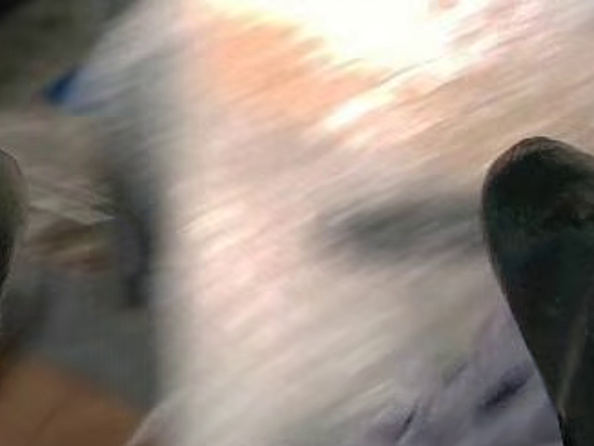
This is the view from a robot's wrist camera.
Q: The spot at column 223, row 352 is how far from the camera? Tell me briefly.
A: The distance between the lens and the spot at column 223, row 352 is 255 mm.
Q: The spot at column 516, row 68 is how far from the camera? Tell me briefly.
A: The distance between the lens and the spot at column 516, row 68 is 176 mm.
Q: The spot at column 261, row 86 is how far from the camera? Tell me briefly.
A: The distance between the lens and the spot at column 261, row 86 is 203 mm.
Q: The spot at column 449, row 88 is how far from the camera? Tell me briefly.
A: The distance between the lens and the spot at column 449, row 88 is 182 mm.
